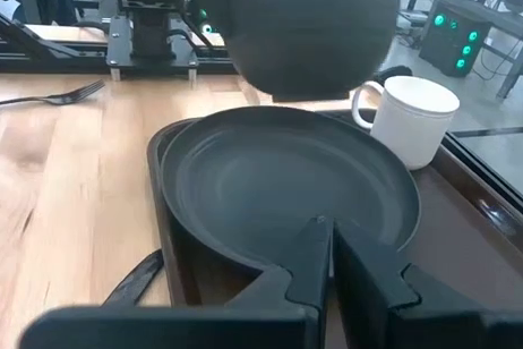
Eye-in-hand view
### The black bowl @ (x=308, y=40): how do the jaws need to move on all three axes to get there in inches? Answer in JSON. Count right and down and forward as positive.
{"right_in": 0.0, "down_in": -2.1, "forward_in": 7.5}

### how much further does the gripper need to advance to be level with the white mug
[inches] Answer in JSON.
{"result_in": 12.1}

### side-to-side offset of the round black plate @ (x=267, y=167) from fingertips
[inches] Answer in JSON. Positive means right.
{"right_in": -1.6}

